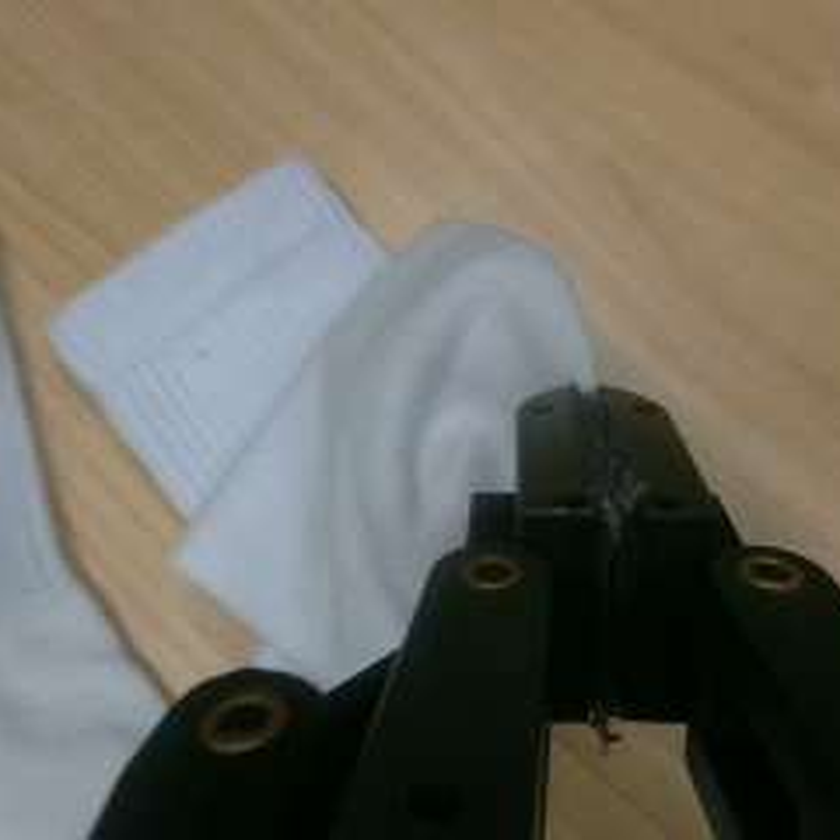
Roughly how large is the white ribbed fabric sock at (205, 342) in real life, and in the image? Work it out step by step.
Real span ≈ 7.1 cm
Edges: (113, 425), (348, 215)
Span in the image = √((348 - 113)² + (425 - 215)²) = 315 px
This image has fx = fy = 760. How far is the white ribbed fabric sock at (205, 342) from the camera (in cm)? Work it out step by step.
Distance = focal length · real span / span in the image = 760 · 7.1 / 315 = 17.1 cm
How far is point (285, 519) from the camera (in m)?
0.15
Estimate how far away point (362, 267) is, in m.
0.17
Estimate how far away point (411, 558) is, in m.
0.13
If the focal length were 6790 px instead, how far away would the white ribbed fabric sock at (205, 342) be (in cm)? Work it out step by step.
Distance = focal length · real span / span in the image = 6790 · 7.1 / 315 = 153.0 cm
